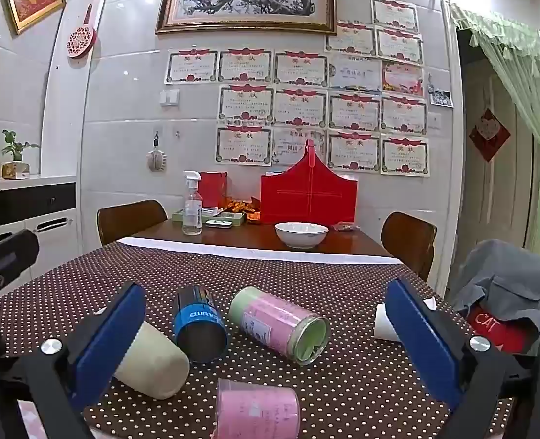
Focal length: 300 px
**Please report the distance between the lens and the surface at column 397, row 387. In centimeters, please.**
Roughly 29.9 cm.

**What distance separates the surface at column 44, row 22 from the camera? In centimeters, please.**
Roughly 122.1 cm.

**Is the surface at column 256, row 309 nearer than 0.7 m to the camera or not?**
Yes.

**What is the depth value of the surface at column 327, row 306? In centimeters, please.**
The surface at column 327, row 306 sits about 53.0 cm away.

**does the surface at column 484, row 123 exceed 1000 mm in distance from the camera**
Yes.

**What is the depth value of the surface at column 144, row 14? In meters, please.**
Estimated at 1.363 m.

